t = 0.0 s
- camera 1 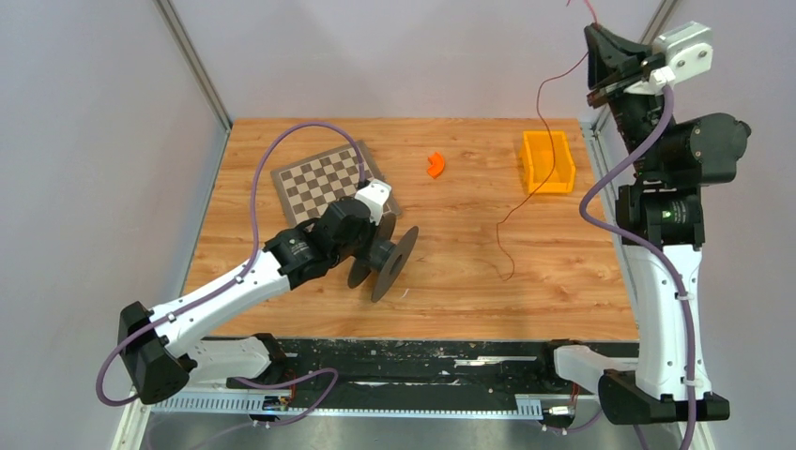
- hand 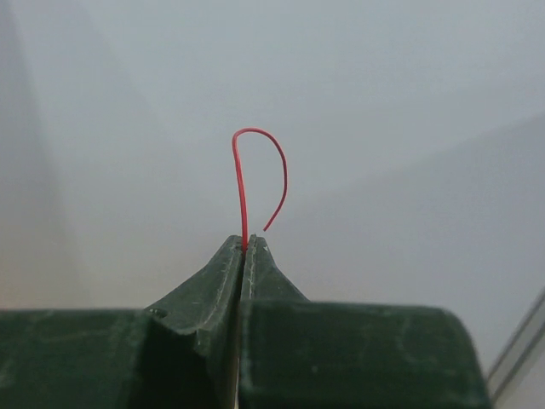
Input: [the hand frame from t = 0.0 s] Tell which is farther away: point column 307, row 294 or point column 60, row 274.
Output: Point column 60, row 274.
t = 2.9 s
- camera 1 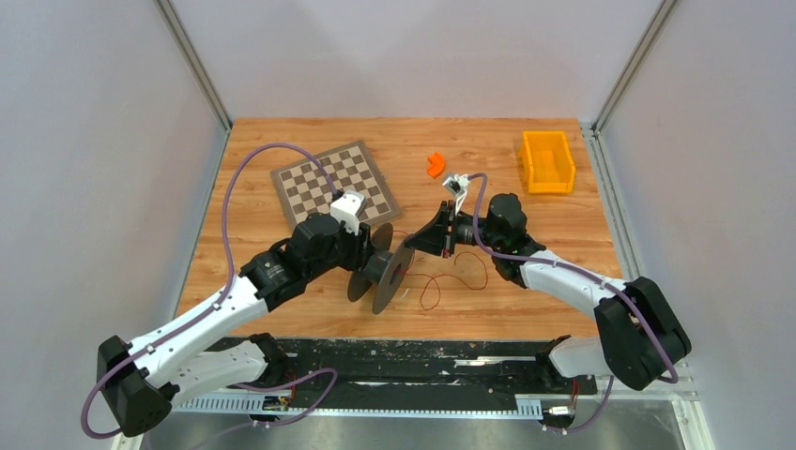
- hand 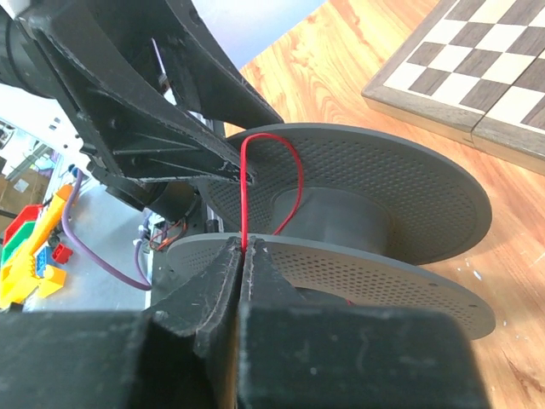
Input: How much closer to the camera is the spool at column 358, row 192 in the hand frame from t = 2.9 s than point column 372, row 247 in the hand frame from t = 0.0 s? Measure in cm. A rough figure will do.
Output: 41 centimetres.
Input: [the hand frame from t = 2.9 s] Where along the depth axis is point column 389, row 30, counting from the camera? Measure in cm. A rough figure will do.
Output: 48 centimetres.
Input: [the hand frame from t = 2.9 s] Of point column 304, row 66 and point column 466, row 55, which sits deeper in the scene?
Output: Point column 304, row 66.
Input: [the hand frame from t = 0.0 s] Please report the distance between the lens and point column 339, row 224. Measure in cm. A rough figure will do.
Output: 62 centimetres.
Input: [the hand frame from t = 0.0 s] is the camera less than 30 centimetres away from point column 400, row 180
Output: No.
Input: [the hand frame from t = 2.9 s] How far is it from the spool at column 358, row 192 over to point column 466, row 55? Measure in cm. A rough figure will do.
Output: 25 centimetres.
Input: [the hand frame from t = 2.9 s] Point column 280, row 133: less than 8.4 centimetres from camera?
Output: No.
